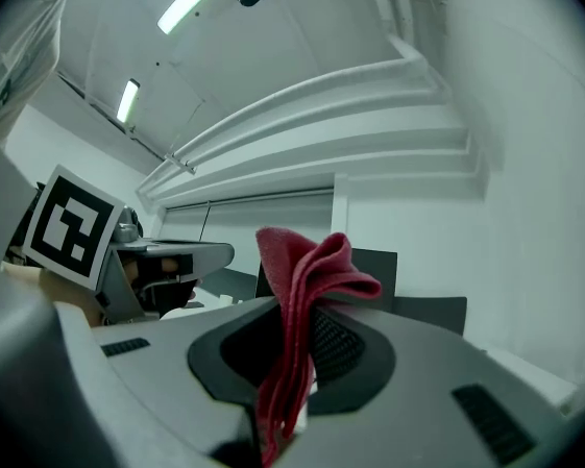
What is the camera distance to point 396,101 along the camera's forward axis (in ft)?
1.916

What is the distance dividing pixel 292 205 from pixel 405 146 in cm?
97.3

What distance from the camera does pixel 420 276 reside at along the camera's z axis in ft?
2.281

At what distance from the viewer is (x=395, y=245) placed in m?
0.792

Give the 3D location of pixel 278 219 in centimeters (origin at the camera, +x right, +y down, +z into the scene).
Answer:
(-12.0, -12.8, 138.0)

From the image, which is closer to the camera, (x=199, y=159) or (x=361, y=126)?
(x=361, y=126)

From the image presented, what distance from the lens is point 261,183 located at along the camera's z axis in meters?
1.352

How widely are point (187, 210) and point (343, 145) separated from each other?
2.500m

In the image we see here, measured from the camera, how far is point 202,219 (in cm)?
198.4

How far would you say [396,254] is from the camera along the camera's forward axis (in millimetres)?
638

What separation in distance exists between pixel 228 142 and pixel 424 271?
1.666 m

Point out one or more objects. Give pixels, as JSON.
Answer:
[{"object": "cloth", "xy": [299, 302]}]

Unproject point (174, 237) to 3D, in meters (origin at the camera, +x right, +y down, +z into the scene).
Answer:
(-1.948, 0.081, 2.262)

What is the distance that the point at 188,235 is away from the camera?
2.068 metres

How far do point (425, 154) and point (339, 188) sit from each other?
0.645 metres

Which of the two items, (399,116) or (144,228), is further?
(144,228)

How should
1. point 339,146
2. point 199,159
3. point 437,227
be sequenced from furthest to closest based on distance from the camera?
point 199,159 > point 339,146 > point 437,227

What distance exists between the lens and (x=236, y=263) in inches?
59.18
